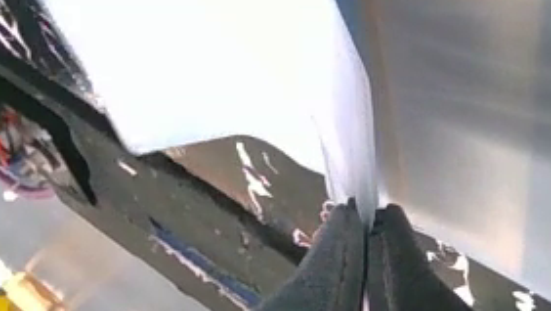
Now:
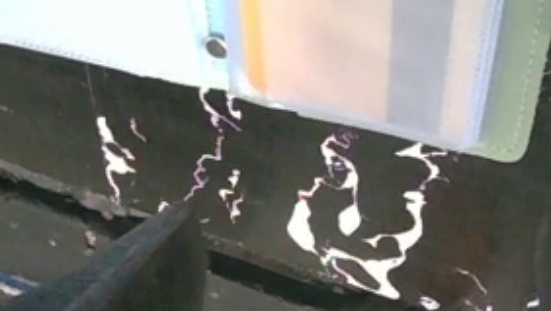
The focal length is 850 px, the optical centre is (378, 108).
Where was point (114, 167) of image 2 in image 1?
[254, 187]
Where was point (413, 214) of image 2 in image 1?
out of view
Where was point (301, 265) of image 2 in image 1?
out of view
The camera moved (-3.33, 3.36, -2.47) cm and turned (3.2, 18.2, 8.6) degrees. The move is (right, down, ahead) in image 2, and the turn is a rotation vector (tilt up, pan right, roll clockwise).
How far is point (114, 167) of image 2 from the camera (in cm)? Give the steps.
Same point in image 1: (254, 187)
Lens distortion: small
Without the rotation = (254, 187) rotated by (-3.2, -18.2, -8.6) degrees = (-28, 288)
Parallax in x = -28 - 114 = -142 px
Pixels from centre = -28 - 378 = -406 px
Depth = (focal length * move right - pixels from centre * move ahead) / parallax = (850 * (-3.33) - (-406) * (-2.47)) / (-142) = (-2830.5 - 1002.82) / (-142) = -3833.32 / (-142) = 27.0 cm
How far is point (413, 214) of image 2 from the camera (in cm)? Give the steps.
Same point in image 1: out of view, so can't triangulate
Depth by eye ~ 24.1 cm
